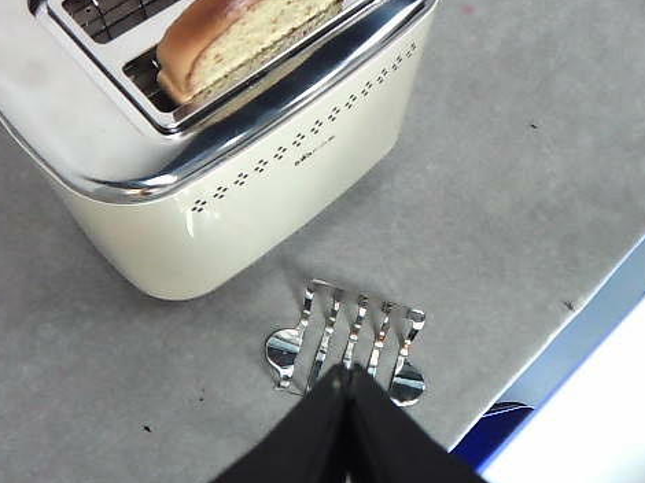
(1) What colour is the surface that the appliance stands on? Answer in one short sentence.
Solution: The surface is grey.
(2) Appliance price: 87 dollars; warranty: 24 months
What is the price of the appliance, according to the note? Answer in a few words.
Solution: 87 dollars
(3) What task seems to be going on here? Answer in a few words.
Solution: Handling bread in a toaster
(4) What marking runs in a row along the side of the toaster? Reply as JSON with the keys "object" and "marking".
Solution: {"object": "toaster", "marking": "a row of small dark dot clusters"}
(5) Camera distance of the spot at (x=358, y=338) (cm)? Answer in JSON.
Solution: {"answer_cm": 45.5}
